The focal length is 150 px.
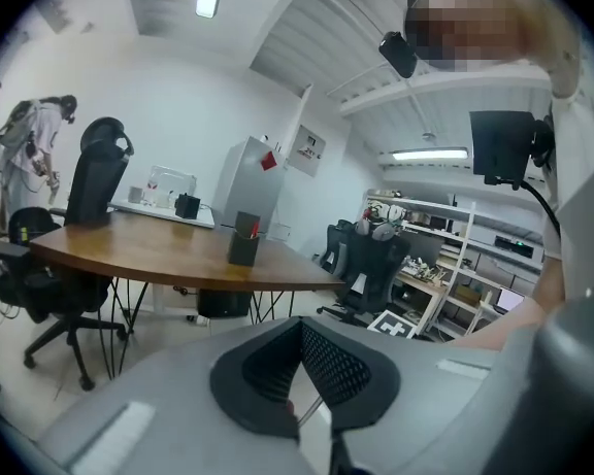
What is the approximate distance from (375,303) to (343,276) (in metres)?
0.374

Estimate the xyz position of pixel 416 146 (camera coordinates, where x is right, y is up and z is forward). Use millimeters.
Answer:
(2256, 1758, 2299)

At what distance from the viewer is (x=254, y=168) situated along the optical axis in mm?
1355

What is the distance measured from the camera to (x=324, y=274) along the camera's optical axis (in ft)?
2.145

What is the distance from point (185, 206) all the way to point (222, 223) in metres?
0.626

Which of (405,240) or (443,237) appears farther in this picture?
(443,237)

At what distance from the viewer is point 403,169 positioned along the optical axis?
302.4cm

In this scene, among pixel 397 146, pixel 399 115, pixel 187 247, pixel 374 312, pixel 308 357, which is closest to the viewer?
pixel 308 357

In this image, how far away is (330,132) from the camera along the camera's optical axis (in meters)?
2.121

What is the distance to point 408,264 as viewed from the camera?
1888mm

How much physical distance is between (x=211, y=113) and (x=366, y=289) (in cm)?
244.8

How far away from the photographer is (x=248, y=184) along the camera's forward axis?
4.500 feet

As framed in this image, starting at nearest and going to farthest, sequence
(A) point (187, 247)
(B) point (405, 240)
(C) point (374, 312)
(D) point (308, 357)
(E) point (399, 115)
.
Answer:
(D) point (308, 357)
(A) point (187, 247)
(B) point (405, 240)
(C) point (374, 312)
(E) point (399, 115)

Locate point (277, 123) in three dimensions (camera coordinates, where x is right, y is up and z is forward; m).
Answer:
(-0.267, 1.572, 1.867)

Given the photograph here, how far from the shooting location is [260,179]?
143.4 centimetres

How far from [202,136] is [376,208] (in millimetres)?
1949

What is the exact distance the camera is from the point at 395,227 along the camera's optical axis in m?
0.990

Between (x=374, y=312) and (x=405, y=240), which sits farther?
(x=374, y=312)

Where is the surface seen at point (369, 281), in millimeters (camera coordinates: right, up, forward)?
(588, -358, 1161)

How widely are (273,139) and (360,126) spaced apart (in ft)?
5.723

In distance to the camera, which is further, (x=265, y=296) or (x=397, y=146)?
(x=397, y=146)

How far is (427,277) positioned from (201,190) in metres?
2.855

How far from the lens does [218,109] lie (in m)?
1.444
